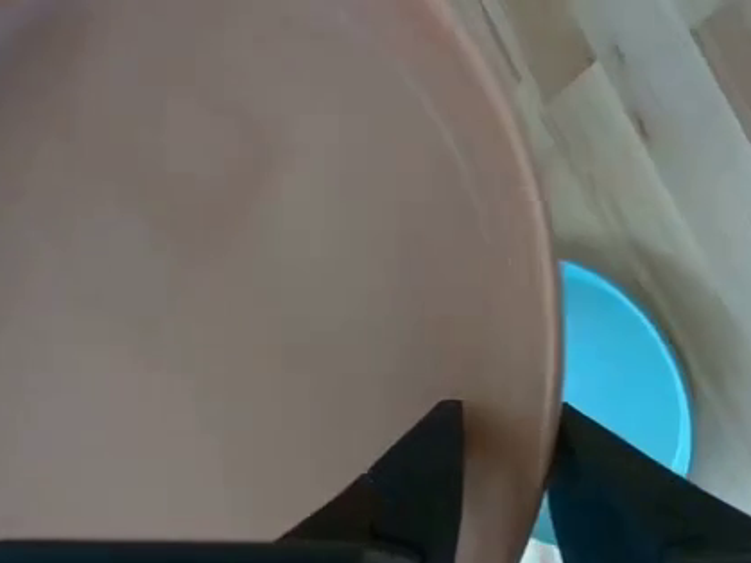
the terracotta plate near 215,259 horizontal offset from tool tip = Left: 6.9 cm
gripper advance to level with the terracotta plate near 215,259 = 4.2 cm
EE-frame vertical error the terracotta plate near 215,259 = Up: 2.3 cm
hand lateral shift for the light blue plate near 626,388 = Right: 8.6 cm
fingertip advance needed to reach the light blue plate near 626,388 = 20.6 cm
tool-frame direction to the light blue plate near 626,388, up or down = Down
